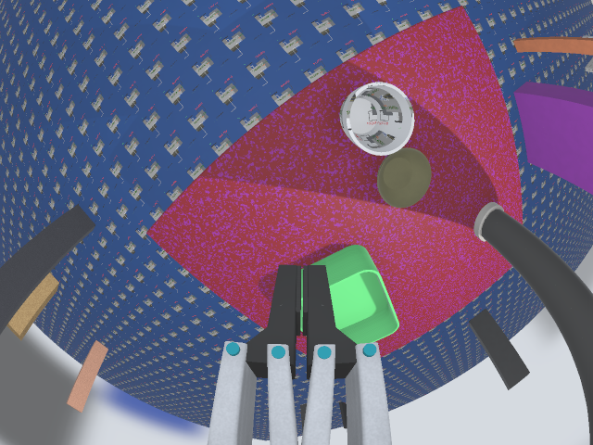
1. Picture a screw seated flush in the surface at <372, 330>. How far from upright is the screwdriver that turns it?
around 90°
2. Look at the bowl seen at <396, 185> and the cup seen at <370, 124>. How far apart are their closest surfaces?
around 2.6 cm
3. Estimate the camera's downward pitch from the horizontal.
around 62°
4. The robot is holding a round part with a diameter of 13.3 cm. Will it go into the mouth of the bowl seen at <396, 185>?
nope
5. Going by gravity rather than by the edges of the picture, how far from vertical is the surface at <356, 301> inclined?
around 90°
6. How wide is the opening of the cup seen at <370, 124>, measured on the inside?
around 7.6 cm
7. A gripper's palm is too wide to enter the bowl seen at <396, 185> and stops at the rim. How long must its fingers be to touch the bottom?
around 2.6 cm
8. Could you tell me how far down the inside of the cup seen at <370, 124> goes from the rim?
around 7.5 cm
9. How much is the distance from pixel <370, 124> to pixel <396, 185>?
around 10.8 cm
